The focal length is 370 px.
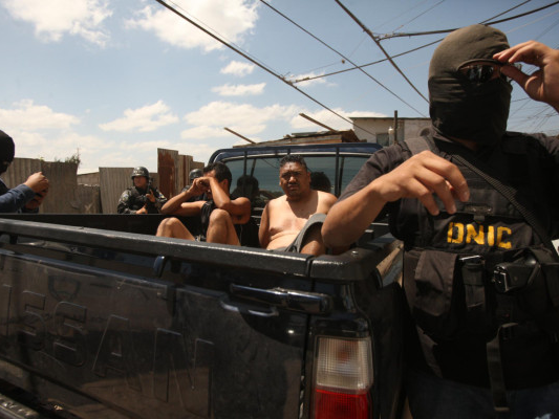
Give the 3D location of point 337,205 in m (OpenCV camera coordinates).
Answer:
(0.19, -0.01, 1.20)

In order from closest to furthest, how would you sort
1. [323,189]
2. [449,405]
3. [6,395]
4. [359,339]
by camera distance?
[359,339] < [449,405] < [6,395] < [323,189]

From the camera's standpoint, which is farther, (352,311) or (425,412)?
(425,412)

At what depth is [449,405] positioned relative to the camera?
1.17m

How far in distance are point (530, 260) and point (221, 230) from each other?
86.7 inches

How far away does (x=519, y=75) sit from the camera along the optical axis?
46.6 inches

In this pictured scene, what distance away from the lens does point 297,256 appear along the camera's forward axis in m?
1.05

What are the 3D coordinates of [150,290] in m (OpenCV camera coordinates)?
(-0.43, 0.27, 1.25)

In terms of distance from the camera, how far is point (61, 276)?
1481 millimetres

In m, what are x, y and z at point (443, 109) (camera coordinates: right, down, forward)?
(0.59, -0.36, 1.31)

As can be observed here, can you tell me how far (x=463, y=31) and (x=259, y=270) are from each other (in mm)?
1063

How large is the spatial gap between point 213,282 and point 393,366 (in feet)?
2.11

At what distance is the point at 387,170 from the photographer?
1.30m

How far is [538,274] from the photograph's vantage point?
3.54 ft

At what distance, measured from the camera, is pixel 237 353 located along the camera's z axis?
1084 mm

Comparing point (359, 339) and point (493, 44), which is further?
point (493, 44)

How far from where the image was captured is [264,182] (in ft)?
12.5

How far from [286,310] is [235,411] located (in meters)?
0.34

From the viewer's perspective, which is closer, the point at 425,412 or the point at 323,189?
the point at 425,412

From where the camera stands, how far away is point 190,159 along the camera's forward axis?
10.6 metres

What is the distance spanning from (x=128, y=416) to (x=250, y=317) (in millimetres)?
633

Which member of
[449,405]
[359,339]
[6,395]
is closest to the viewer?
[359,339]

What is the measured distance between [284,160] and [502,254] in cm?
218
